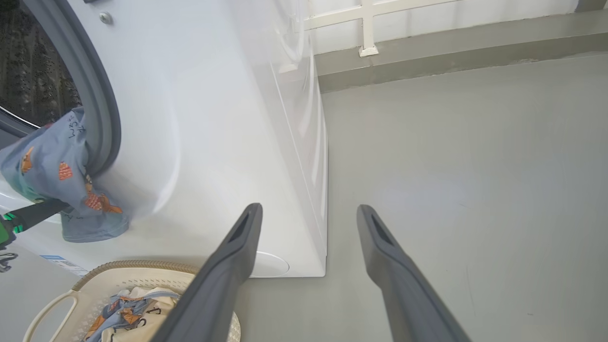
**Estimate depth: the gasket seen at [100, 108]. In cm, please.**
Looks like 20.7 cm.

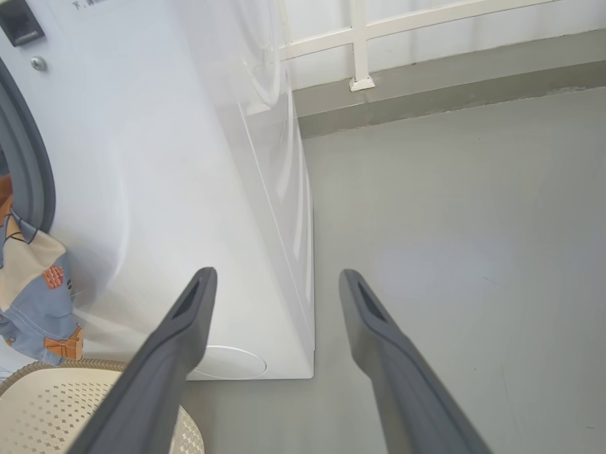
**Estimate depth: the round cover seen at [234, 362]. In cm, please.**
Looks like 36.5 cm.

